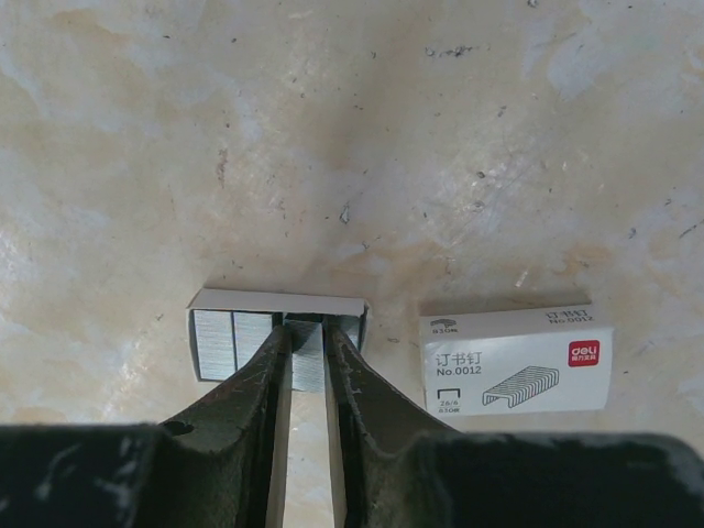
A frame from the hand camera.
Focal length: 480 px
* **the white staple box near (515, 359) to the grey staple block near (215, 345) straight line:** 0.092 m.
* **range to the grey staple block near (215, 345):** 0.151 m.
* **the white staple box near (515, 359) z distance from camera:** 0.143 m.
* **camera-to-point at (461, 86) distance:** 0.127 m.
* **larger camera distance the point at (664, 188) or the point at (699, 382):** The point at (699, 382).
